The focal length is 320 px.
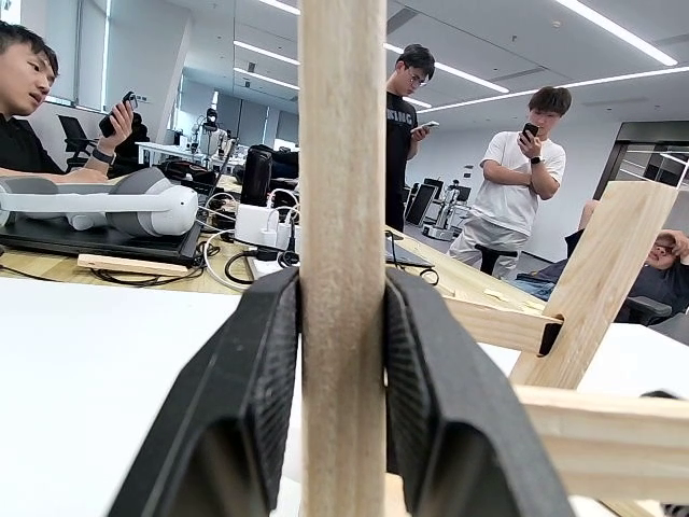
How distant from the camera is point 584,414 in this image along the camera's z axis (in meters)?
0.101

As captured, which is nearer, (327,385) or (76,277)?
(327,385)

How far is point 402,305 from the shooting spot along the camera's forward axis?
75 mm

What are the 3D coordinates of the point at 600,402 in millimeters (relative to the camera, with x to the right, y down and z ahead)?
(84, 44, 107)

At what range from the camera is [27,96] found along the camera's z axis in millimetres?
875

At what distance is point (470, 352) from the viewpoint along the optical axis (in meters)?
0.061

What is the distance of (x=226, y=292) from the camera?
0.483m

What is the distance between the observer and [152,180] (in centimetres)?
53.2

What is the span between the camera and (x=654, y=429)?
0.104 m

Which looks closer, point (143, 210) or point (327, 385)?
point (327, 385)

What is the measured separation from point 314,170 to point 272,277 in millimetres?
30

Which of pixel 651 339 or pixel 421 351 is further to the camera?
pixel 651 339

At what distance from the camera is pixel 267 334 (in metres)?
0.065

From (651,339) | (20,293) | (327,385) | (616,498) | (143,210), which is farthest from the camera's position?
(651,339)

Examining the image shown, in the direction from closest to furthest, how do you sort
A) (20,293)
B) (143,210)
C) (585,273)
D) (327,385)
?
(327,385) → (585,273) → (20,293) → (143,210)

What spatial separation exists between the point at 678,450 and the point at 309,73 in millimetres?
161

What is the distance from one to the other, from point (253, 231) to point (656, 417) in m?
0.566

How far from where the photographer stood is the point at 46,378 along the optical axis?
24.8 centimetres

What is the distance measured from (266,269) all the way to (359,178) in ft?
1.563

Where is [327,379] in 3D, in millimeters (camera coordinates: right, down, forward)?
(-4, 29, 84)

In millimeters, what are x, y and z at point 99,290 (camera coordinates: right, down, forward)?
(-289, 27, 389)

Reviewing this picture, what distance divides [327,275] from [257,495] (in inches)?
1.84

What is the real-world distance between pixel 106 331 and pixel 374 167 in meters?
0.350
